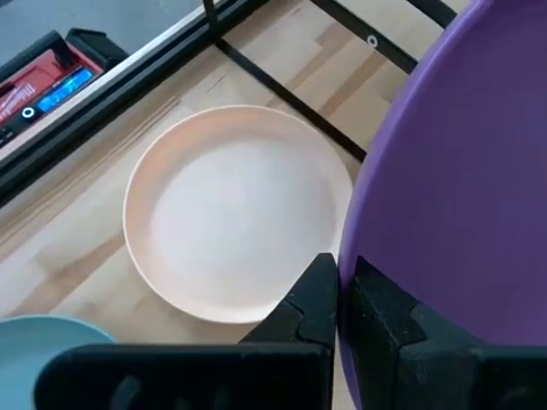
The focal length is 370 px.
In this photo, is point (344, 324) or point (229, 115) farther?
point (229, 115)

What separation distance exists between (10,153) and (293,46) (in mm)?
273

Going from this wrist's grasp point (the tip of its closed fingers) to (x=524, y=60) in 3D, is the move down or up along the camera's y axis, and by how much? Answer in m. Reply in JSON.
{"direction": "up", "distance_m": 0.065}

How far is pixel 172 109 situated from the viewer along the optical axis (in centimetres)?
35.7

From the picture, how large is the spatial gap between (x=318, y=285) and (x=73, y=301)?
0.279 m

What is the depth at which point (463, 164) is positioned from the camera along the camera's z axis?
0.114 meters

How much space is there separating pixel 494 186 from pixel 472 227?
16 mm

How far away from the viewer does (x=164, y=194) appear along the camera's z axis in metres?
0.327

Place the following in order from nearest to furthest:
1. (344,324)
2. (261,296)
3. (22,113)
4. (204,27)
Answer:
1. (344,324)
2. (261,296)
3. (204,27)
4. (22,113)

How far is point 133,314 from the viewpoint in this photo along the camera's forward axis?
0.296 metres

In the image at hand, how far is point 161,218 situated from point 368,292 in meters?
0.268

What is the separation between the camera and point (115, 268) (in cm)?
30.8

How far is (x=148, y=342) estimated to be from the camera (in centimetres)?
29.0

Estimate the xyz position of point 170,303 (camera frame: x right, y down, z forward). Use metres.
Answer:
(-0.075, 0.073, 0.279)

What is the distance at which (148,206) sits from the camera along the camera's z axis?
319 mm

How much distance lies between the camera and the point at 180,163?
334mm

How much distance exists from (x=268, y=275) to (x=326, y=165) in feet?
0.360

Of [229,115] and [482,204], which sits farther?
[229,115]

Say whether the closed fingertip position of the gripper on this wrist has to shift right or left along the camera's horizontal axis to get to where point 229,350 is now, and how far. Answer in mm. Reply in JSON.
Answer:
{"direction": "left", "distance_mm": 25}

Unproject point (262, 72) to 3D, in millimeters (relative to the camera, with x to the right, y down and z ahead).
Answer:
(-10, -133, 373)

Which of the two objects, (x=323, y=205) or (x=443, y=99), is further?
(x=323, y=205)

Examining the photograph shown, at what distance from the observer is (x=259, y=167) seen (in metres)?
0.337

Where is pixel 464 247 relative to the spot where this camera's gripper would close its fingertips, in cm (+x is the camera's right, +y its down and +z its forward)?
(4.5, -0.5, 1.4)

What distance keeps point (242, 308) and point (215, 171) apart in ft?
0.398

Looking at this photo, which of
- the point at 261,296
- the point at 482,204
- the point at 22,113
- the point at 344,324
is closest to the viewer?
the point at 344,324

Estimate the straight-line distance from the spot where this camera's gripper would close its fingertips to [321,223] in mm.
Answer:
212

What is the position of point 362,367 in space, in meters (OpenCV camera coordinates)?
(0.020, 0.036, 0.079)
